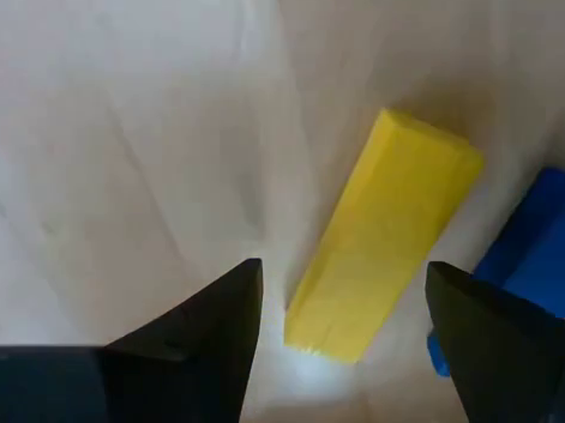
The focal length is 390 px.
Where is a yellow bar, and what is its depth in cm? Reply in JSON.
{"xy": [420, 164], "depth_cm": 9.2}
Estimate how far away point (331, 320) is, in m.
0.118
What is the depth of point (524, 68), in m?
0.098
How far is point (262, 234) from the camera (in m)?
0.123
